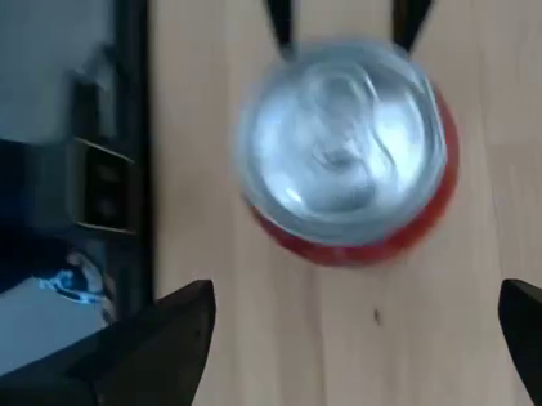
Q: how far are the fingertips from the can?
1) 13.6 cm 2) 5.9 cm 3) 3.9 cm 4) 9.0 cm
3) 3.9 cm
